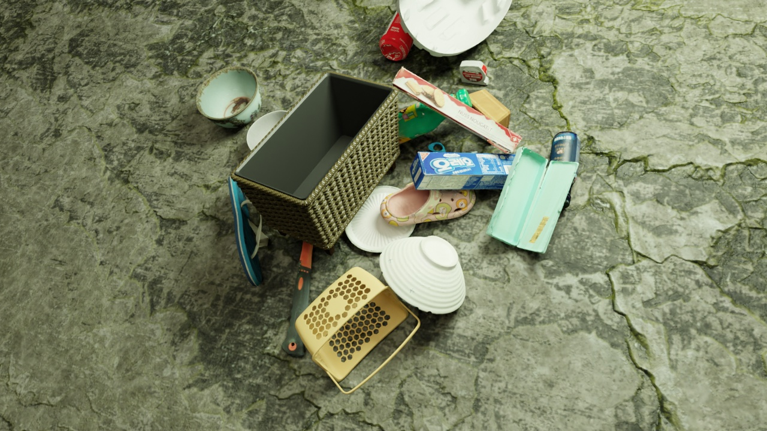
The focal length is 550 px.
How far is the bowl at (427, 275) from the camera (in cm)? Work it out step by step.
Edge pixels: (382, 275), (463, 275)
Real size ≈ 14.8 cm
Size in pixels = 463 − 382 = 81 px
Depth = focal length × real size / size in pixels = 550 × 14.8 / 81 = 100.5 cm
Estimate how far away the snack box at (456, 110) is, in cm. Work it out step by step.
Edge pixels: (395, 74), (516, 146)
Real size ≈ 28.0 cm
Size in pixels = √((516 − 395)² + (146 − 74)²) = 141 px
Depth = focal length × real size / size in pixels = 550 × 28.0 / 141 = 109.2 cm
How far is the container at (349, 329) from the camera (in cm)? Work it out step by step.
Edge pixels: (315, 363), (393, 291)
Real size ≈ 19.1 cm
Size in pixels = √((393 − 315)² + (363 − 291)²) = 106 px
Depth = focal length × real size / size in pixels = 550 × 19.1 / 106 = 99.1 cm
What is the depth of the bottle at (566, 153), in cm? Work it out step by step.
Edge pixels: (576, 133), (563, 208)
Real size ≈ 15.0 cm
Size in pixels = √((576 − 563)² + (208 − 133)²) = 76 px
Depth = focal length × real size / size in pixels = 550 × 15.0 / 76 = 108.6 cm
